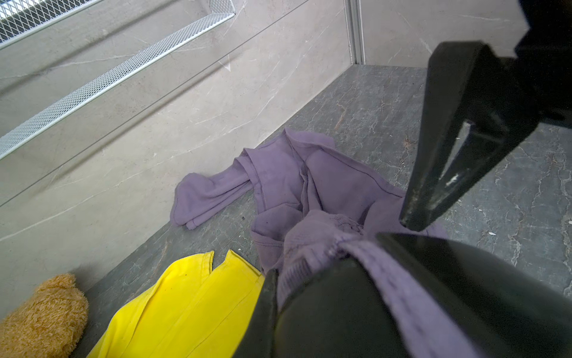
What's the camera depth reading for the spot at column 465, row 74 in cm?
8.0 cm

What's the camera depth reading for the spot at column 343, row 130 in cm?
50.1 cm

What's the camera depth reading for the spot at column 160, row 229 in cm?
50.5 cm

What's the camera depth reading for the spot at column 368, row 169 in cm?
36.7 cm

